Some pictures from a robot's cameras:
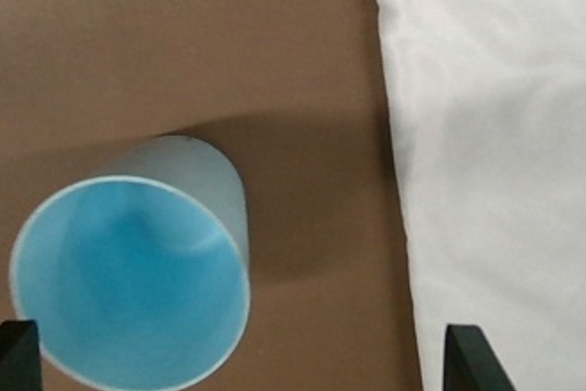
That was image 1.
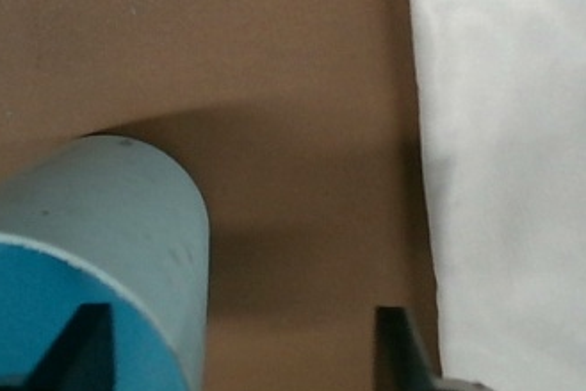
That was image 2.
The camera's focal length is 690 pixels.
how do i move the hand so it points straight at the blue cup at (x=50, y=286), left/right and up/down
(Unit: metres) 0.061 to the left, then 0.004 up
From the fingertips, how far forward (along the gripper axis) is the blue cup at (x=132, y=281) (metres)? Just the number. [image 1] 0.112
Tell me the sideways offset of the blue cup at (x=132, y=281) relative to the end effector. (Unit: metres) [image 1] 0.051 to the left
